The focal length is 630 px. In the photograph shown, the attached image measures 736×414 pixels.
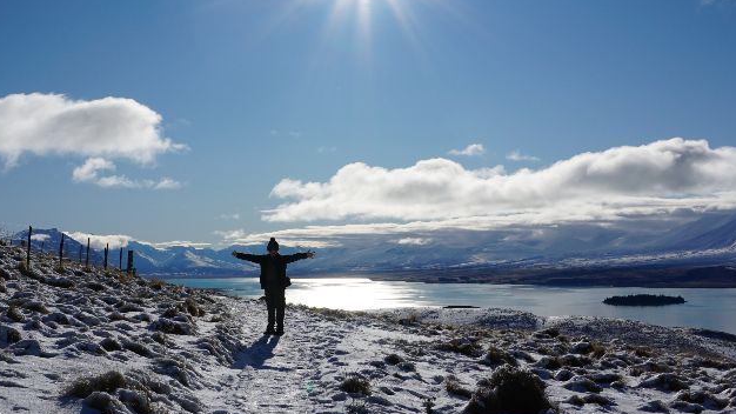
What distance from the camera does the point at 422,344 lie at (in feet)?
65.4

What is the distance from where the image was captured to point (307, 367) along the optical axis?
14986mm

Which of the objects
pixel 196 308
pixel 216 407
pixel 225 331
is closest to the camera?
pixel 216 407

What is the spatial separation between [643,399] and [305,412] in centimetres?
793

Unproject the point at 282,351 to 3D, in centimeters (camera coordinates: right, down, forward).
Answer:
(-241, 401, 1761)

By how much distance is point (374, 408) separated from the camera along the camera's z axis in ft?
36.6

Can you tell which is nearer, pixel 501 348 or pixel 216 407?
pixel 216 407

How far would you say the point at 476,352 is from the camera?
1921 centimetres

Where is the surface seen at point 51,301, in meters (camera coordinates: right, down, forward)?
(-8.43, 2.53, 16.46)

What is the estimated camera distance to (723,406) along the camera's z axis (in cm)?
1365

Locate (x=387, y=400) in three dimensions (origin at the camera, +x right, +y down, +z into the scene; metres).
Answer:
(0.32, 3.55, 11.77)

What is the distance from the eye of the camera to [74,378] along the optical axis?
9.76 metres

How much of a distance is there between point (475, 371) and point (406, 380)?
9.65 feet

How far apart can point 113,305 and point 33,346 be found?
7.53 meters

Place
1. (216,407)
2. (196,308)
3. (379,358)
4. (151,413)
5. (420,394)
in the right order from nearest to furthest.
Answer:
1. (151,413)
2. (216,407)
3. (420,394)
4. (379,358)
5. (196,308)

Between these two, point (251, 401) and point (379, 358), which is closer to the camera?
point (251, 401)

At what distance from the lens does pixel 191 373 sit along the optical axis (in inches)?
477

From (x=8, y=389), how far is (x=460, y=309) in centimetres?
6055

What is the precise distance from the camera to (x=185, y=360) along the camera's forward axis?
1317cm

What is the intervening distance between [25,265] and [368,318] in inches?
612

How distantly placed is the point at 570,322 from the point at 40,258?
133 ft

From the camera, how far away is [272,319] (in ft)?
64.8
